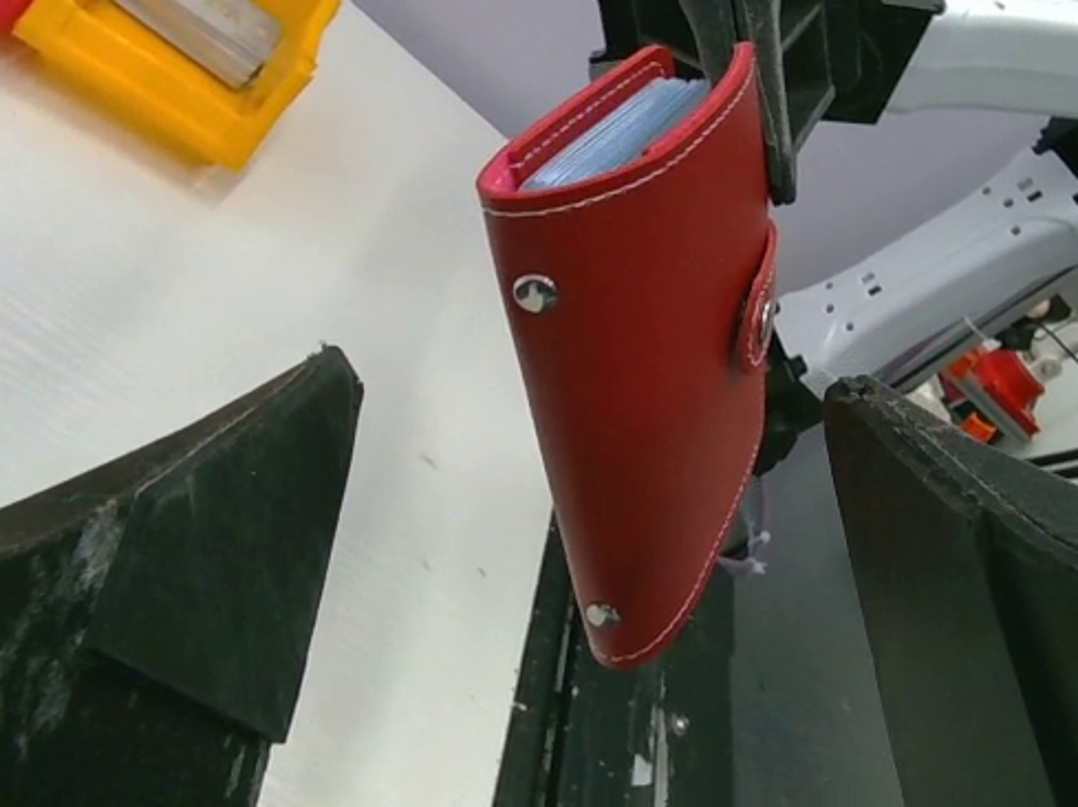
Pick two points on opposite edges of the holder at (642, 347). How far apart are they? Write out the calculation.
Physical span: about 11.2 cm
Edge pixels: (610, 66), (674, 638)
Span in pixels = sqrt((674 - 610)^2 + (638 - 66)^2) = 576 px
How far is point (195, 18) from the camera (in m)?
0.52
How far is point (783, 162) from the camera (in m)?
0.18
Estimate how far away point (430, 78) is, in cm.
76.4
